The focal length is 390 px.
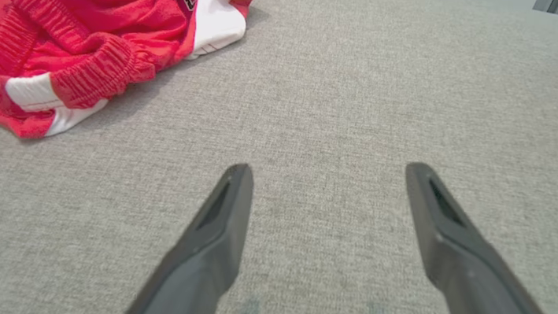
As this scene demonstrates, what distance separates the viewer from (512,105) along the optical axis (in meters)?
0.226

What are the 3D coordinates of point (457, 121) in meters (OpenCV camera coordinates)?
(0.105, -0.021, 0.213)

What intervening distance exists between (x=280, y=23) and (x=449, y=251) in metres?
0.252

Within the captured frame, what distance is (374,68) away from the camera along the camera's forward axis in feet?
0.817

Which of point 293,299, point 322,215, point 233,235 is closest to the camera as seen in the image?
point 233,235

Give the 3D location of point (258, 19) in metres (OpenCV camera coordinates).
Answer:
(-0.015, -0.105, 0.296)

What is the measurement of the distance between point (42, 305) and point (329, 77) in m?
0.180

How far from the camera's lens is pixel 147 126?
20.9 centimetres

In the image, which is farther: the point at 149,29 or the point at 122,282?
the point at 149,29

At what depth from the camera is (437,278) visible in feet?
0.260

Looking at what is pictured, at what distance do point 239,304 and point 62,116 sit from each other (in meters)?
0.131

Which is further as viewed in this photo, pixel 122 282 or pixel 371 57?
pixel 371 57

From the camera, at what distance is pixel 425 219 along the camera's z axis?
85mm

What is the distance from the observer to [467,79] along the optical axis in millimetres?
243

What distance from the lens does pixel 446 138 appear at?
20.3cm

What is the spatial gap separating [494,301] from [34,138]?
21.3 cm

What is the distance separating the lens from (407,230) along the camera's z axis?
0.165 metres

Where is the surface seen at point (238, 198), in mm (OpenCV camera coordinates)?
(-9, 10, 95)

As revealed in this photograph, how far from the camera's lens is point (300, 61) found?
0.252 metres

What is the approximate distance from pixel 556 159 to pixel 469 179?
0.060 m

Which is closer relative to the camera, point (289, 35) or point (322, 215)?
point (322, 215)

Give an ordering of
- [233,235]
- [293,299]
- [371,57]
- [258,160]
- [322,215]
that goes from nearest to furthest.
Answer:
[233,235]
[293,299]
[322,215]
[258,160]
[371,57]

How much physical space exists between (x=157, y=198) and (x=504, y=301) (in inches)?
5.85
